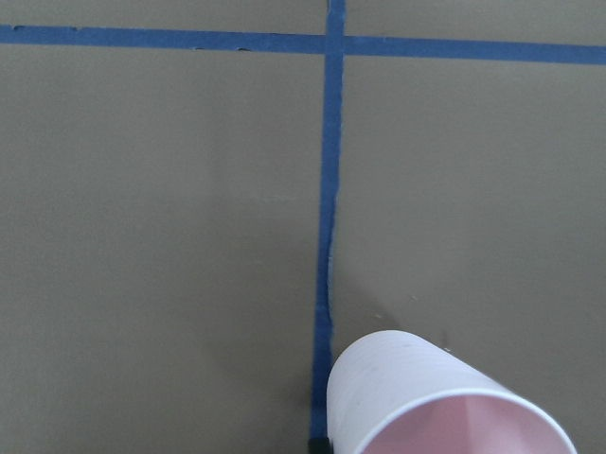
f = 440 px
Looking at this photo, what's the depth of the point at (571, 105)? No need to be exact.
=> Its depth is about 0.23 m.
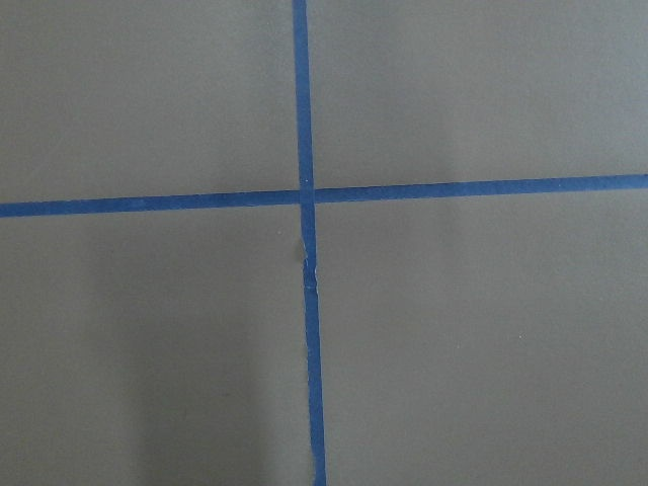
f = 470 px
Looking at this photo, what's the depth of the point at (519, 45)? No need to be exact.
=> Its depth is about 0.34 m.
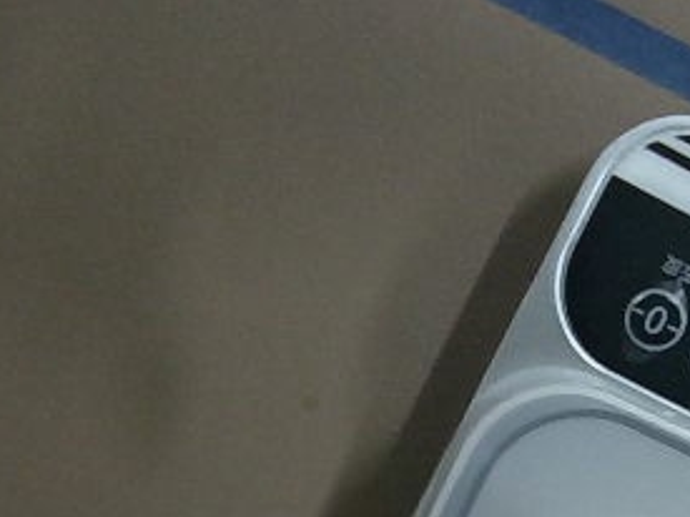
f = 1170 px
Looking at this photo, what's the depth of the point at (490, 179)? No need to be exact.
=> Its depth is about 0.24 m.
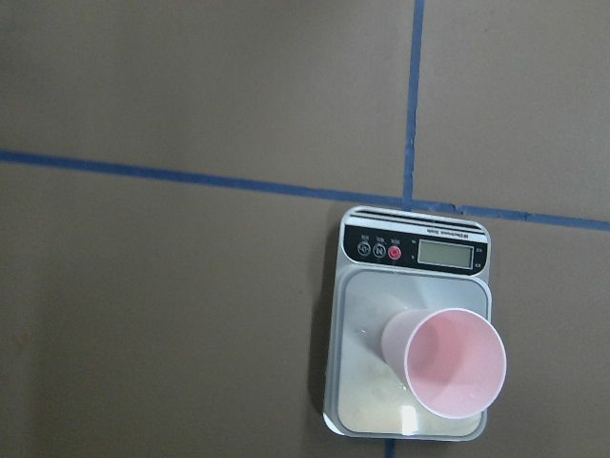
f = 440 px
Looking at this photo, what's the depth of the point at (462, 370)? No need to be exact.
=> Its depth is about 0.35 m.
